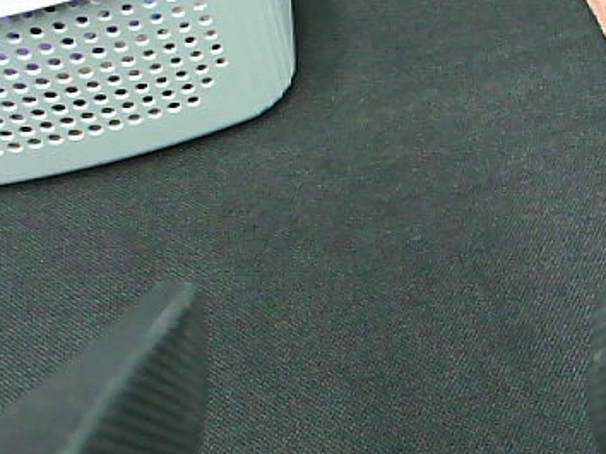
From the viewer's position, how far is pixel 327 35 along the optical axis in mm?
513

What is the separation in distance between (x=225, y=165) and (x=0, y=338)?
0.447ft

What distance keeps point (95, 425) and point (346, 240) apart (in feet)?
1.13

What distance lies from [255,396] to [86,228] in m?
0.14

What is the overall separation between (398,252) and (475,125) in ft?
0.29

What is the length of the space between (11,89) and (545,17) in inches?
11.77

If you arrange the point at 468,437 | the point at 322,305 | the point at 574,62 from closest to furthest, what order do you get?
the point at 468,437, the point at 322,305, the point at 574,62

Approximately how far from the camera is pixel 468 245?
0.41m

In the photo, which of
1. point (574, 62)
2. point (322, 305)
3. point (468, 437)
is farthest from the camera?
point (574, 62)

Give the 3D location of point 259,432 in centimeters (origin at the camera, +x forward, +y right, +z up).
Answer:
(38.6, -1.8, -8.8)

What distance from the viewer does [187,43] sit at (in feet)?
1.37

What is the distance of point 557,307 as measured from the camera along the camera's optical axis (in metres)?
0.39

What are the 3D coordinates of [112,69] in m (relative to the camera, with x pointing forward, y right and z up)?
(0.421, -0.093, 0.077)

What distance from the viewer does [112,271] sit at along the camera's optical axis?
446 millimetres

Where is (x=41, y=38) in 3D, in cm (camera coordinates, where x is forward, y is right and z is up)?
(39.9, -12.0, 8.7)

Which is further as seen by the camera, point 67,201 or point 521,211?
point 67,201

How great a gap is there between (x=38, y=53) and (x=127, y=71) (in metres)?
0.04

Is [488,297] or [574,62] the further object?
[574,62]

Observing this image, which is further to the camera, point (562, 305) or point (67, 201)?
point (67, 201)

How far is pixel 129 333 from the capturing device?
0.10m

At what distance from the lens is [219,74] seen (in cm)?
44.1

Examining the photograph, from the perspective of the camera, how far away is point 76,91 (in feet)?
1.41

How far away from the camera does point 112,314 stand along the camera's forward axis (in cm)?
43.2
